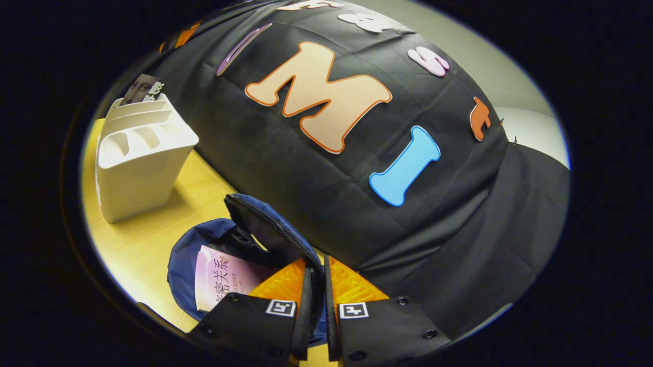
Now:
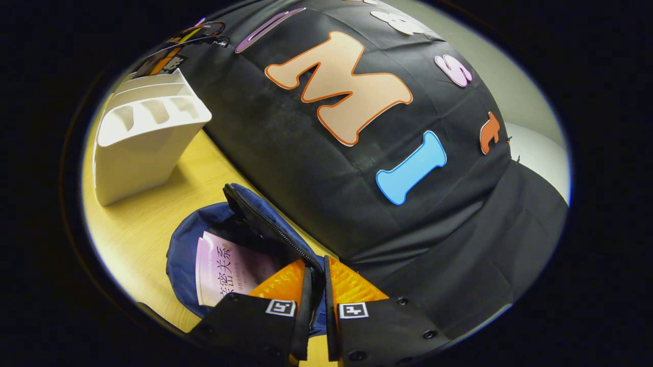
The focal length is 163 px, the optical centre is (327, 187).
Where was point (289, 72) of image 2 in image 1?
[267, 89]
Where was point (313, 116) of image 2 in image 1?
[297, 129]
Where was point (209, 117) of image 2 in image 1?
[196, 140]
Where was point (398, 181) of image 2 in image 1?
[393, 181]
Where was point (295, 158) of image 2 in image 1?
[286, 172]
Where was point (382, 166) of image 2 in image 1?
[374, 168]
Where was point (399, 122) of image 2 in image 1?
[383, 121]
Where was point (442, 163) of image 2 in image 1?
[436, 156]
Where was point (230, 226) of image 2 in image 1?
[227, 241]
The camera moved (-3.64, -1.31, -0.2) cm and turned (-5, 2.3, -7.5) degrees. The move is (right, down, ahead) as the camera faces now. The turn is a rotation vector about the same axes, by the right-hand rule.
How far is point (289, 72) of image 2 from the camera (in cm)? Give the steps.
In image 1: (267, 89)
Lens distortion: too large to triangulate
Estimated depth ≈ 33.8 cm
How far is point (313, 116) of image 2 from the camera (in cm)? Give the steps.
In image 1: (297, 129)
Lens distortion: too large to triangulate
Estimated depth ≈ 41.3 cm
